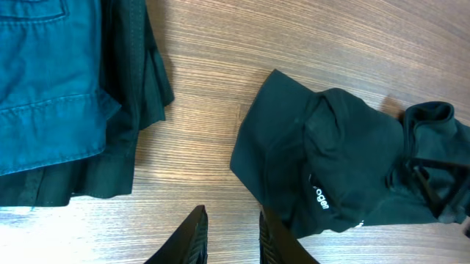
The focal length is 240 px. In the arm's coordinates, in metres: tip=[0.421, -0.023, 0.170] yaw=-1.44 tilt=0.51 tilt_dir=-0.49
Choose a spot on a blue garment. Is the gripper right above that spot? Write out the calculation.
Blue garment: pixel (57, 108)
Where the gripper would land: (184, 154)
Error right in the picture ≈ -0.089 m
Error up in the picture ≈ 0.045 m
Picture right, in the arm's axes = (cos(yaw), sin(yaw)) = (cos(-1.44), sin(-1.44)) = (0.130, -0.991)
Picture up, in the arm's axes = (-sin(yaw), cos(yaw)) = (0.991, 0.130)
Move = error right · picture right + error up · picture up = -0.089 · (0.130, -0.991) + 0.045 · (0.991, 0.130) = (0.033, 0.094) m
New position = tip + move = (0.421, -0.023) + (0.033, 0.094) = (0.454, 0.071) m
Length of the move = √(0.033² + 0.094²) = 0.100 m
Lined up (within 0.02 m)? 0.100 ≥ 0.02, so no
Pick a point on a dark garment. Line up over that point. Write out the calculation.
Dark garment: pixel (97, 176)
Where the gripper would land: (184, 154)
Error right in the picture ≈ -0.078 m
Error up in the picture ≈ -0.009 m
Picture right, in the arm's axes = (cos(yaw), sin(yaw)) = (cos(-1.44), sin(-1.44)) = (0.130, -0.991)
Picture up, in the arm's axes = (-sin(yaw), cos(yaw)) = (0.991, 0.130)
Move = error right · picture right + error up · picture up = -0.078 · (0.130, -0.991) + (-0.009) · (0.991, 0.130) = (-0.019, 0.076) m
New position = tip + move = (0.421, -0.023) + (-0.019, 0.076) = (0.402, 0.053) m
Length of the move = √((-0.019)² + 0.076²) = 0.078 m
Lined up to begin with (within 0.02 m)? 0.078 ≥ 0.02, so no
